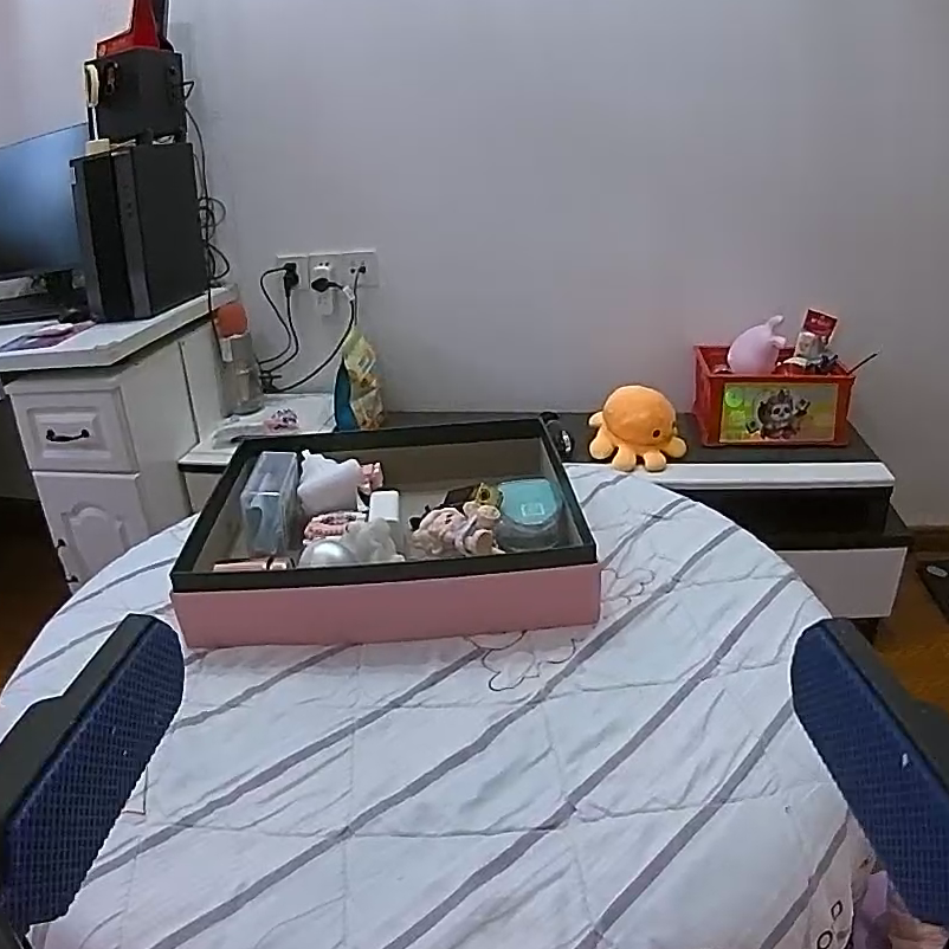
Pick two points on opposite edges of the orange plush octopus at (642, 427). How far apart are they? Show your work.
True size ≈ 16.2 cm
Edge pixels: (595, 427), (676, 427)
Apparent size = 676 − 595 = 81 px
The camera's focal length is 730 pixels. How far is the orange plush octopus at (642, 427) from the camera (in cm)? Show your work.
Distance = focal length × true size / apparent size = 730 × 16.2 / 81 = 146.0 cm
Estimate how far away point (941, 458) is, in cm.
164.2
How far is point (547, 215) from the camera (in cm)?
158.6
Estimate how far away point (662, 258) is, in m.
1.586
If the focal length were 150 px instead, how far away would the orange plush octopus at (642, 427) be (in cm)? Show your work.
Distance = focal length × true size / apparent size = 150 × 16.2 / 81 = 30.0 cm
